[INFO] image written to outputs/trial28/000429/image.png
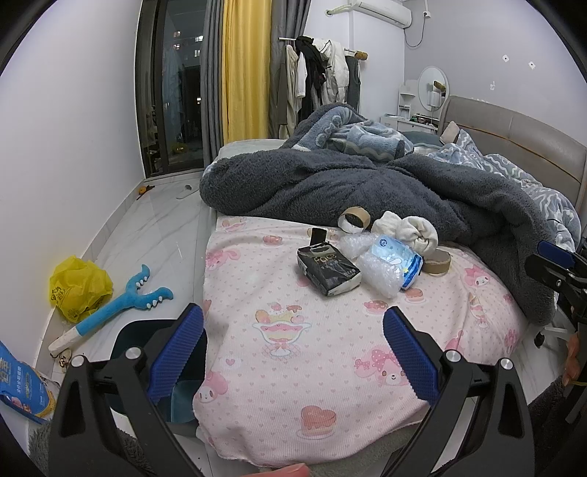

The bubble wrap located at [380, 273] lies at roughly 240 mm from the camera.
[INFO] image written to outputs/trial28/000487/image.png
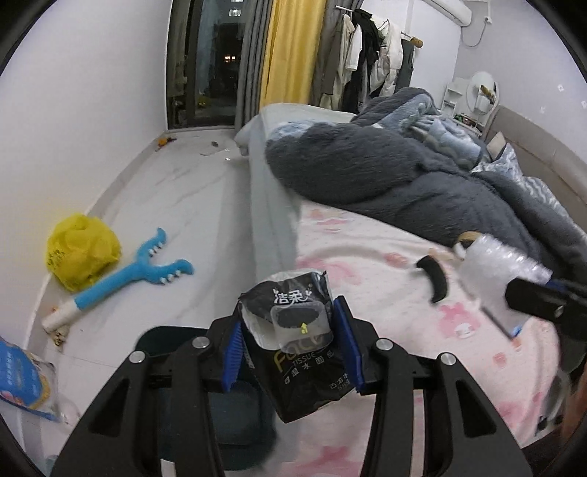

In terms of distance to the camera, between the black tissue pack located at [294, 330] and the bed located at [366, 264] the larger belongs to the bed.
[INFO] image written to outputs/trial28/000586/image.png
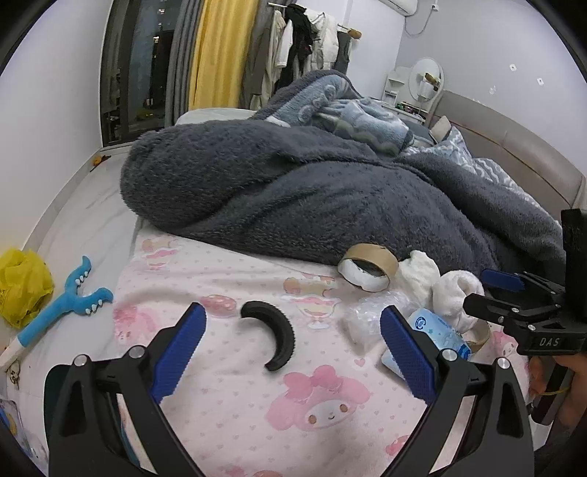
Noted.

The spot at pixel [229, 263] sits 199 mm from the camera.
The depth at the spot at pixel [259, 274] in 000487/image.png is 442 mm.
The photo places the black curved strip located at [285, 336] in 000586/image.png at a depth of 144 mm.
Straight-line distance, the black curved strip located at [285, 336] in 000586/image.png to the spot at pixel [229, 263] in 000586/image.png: 88 mm.
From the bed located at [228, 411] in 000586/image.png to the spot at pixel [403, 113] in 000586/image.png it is 2290 mm.
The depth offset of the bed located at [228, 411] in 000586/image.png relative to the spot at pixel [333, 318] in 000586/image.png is -76 mm.
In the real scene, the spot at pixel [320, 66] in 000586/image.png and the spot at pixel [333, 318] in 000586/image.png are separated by 1995 mm, point to point.
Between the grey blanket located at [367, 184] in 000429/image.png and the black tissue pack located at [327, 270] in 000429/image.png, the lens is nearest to the black tissue pack.
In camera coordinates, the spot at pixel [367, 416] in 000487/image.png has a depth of 124 mm.
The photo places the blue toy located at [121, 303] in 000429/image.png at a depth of 691 mm.
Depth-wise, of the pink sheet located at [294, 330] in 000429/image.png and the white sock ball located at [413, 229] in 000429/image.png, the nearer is the pink sheet.
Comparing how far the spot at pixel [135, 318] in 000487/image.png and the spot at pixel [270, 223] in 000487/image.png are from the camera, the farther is the spot at pixel [135, 318] in 000487/image.png.
